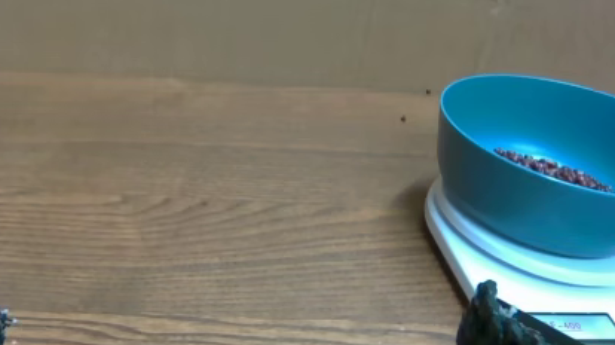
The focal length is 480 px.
Query: So how far away from us is the bowl @ 571,167 in this picture? Roughly is fine.
Result: Depth: 15 in.
Query: In which lateral direction, left or right, does the bowl @ 571,167 sit relative to the gripper?
Result: It's right for the bowl @ 571,167.
